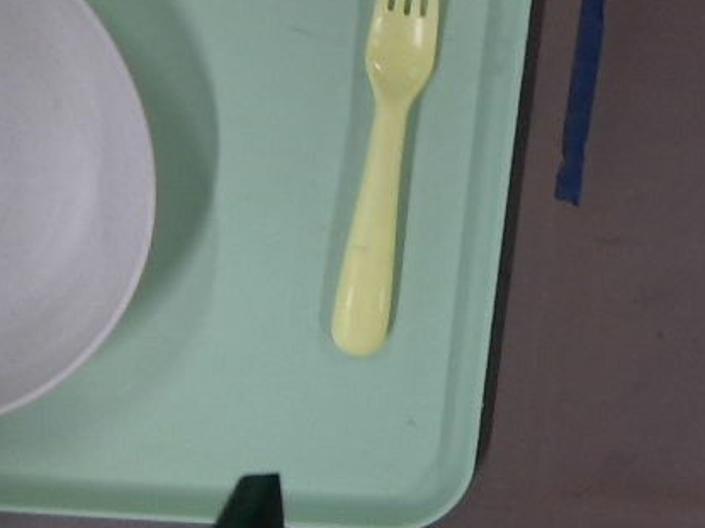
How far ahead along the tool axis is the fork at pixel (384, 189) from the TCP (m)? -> 0.152m.
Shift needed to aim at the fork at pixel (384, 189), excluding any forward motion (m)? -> Left by 0.042m; up by 0.047m.
